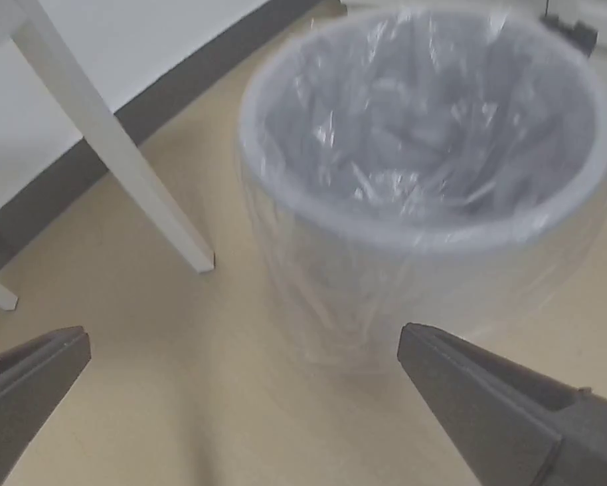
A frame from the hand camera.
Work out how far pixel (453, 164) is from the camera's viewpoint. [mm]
295 millimetres, roughly.
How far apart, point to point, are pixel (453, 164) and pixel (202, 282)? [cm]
I'd say 31.7 centimetres.
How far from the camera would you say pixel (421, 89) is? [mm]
Pixel (421, 89) sits about 280 millimetres away.
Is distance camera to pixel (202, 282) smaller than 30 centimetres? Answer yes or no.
no
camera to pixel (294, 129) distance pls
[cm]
Approximately 25.4 centimetres.
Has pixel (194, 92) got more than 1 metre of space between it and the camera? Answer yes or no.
no
